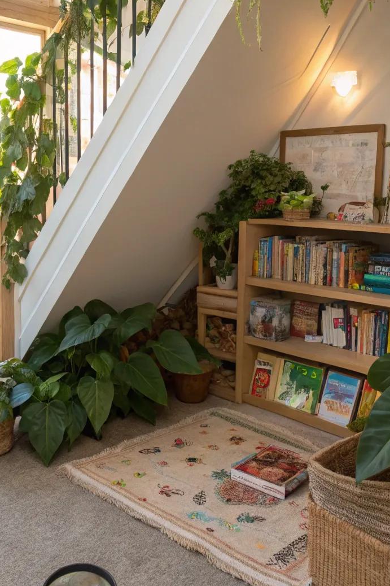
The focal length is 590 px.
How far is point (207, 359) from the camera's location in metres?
3.08

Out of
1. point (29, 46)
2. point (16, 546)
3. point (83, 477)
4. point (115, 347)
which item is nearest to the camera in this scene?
point (16, 546)

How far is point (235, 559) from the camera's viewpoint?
1.87 m

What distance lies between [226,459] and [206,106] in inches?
58.1

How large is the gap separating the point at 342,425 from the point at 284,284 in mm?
700

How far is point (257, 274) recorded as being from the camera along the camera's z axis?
10.1 feet

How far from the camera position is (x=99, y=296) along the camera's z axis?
3121 mm

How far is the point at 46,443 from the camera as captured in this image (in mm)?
2405

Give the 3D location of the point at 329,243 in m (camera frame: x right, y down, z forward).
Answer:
(0.64, -0.24, 2.83)

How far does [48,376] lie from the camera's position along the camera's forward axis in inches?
110

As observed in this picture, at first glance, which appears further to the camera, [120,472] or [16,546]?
[120,472]

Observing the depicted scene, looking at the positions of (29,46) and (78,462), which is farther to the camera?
(29,46)

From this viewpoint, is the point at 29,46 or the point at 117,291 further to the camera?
the point at 29,46

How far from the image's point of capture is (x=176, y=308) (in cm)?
348

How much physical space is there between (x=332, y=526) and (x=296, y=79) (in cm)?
207

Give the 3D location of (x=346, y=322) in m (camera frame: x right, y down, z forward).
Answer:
(0.73, 0.14, 2.89)

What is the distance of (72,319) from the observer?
8.97 feet

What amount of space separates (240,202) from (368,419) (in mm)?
1746

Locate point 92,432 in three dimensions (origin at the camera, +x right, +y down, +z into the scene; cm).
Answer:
(-47, 63, 273)

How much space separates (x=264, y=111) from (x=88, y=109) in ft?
3.40

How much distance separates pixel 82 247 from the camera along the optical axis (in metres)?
2.65

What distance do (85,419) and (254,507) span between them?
813 mm

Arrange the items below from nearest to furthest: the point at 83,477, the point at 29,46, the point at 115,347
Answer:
the point at 83,477 → the point at 115,347 → the point at 29,46
